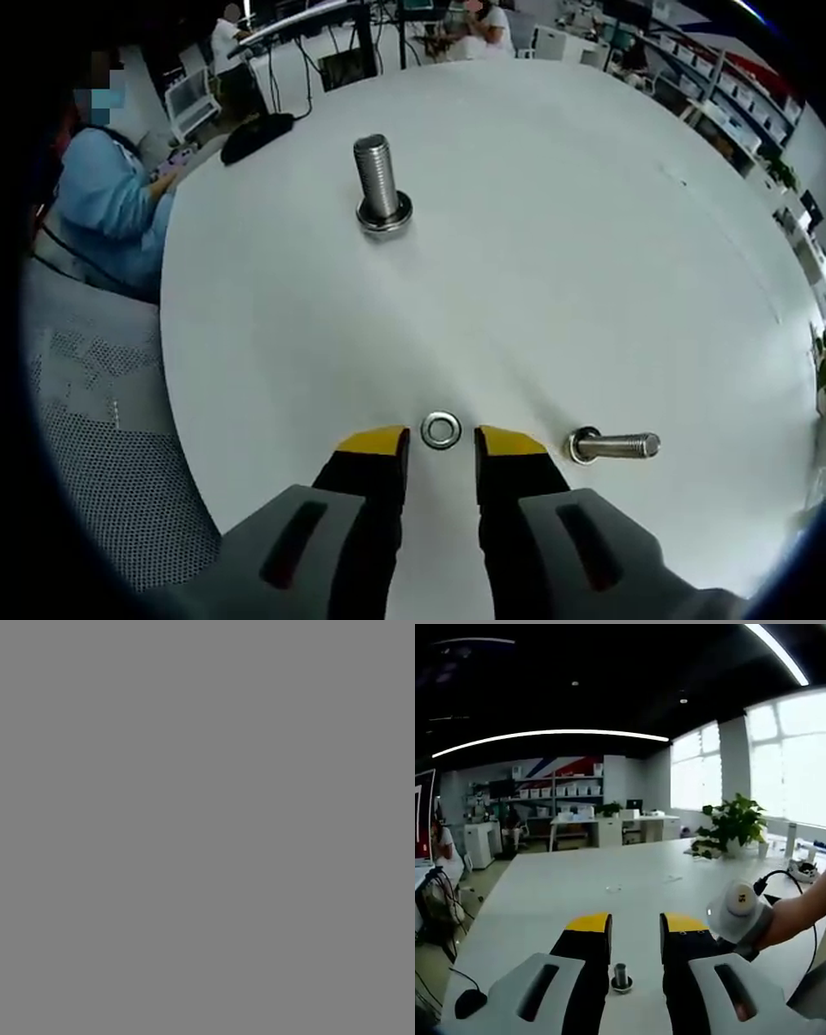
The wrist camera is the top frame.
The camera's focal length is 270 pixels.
**Question:** Would you say the loose bolt at (616, 447) is behind the upright threaded stud at (378, 181), depth-wise, from the camera's view?
**Answer:** nope

**Question:** Pick the nearer of the white table at (581, 233) and the washer at (442, 430).
**Answer:** the washer

**Question:** What's nearer the camera in this picture, the spot at (556, 423) or the spot at (531, 142)?
**Answer:** the spot at (556, 423)

**Question:** Do you think the spot at (383, 101) or the spot at (502, 291) is closer to the camera?
**Answer:** the spot at (502, 291)

**Question:** depth check: the spot at (474, 133) beyond the spot at (522, 327)?
**Answer:** yep

**Question:** What's the camera's distance to the spot at (320, 161)?
**Answer:** about 8.8in

